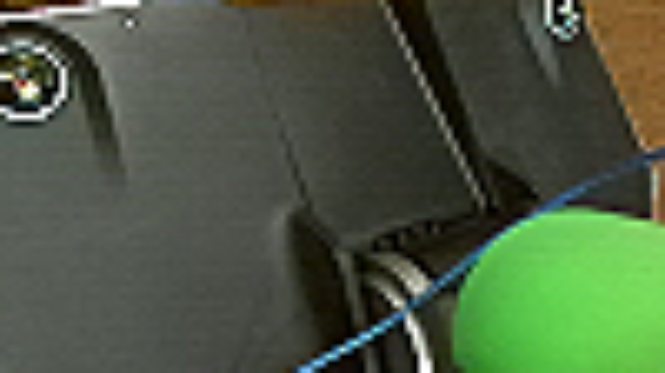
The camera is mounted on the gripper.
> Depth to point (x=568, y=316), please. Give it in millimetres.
Close to 160 millimetres.
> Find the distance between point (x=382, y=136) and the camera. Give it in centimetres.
Looks like 56.8 centimetres.
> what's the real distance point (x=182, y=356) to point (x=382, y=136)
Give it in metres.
0.263 metres or so.
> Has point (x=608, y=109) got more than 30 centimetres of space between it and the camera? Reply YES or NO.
YES.
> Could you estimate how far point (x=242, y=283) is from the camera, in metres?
0.441 metres or so.
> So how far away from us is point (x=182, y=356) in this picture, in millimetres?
Maybe 421 millimetres.
